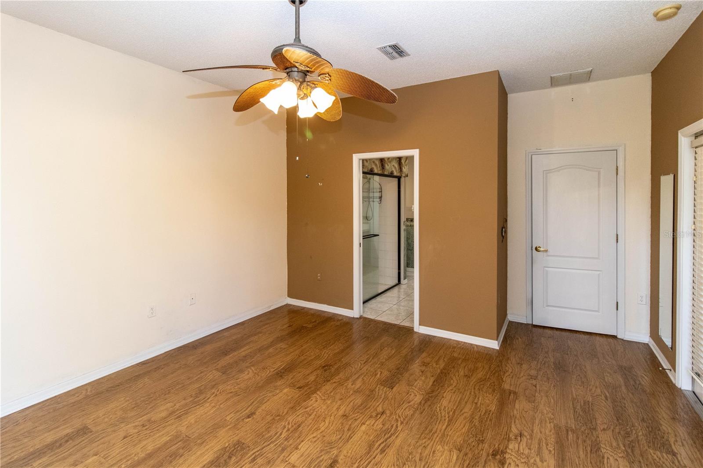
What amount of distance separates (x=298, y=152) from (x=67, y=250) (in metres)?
2.80

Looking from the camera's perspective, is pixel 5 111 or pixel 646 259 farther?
pixel 646 259

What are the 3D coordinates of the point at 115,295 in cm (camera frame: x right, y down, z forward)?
(-205, 53, 305)

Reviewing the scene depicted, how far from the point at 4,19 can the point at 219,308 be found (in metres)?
2.95

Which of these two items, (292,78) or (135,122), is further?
(135,122)

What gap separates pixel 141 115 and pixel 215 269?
5.57 feet

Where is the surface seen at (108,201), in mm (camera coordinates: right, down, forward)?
(-2056, -277, 2977)

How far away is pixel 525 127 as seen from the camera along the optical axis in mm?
4043

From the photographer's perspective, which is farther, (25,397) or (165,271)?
(165,271)

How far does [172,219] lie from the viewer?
3477 mm

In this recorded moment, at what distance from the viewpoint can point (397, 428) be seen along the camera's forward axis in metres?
2.28

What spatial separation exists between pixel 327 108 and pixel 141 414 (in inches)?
95.9

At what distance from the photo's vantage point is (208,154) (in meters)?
3.79

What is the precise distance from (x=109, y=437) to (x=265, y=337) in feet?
5.57

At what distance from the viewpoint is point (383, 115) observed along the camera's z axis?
405 centimetres

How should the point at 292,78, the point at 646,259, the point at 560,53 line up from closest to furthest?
the point at 292,78 → the point at 560,53 → the point at 646,259

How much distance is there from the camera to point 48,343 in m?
2.65

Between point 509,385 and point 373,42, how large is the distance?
2927 millimetres

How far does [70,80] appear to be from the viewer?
2.73 m

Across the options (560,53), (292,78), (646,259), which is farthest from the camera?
(646,259)

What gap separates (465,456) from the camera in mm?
2023

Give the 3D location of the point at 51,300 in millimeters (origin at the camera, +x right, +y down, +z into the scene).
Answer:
(-2273, 507, 2664)

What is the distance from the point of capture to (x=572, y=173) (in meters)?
3.87
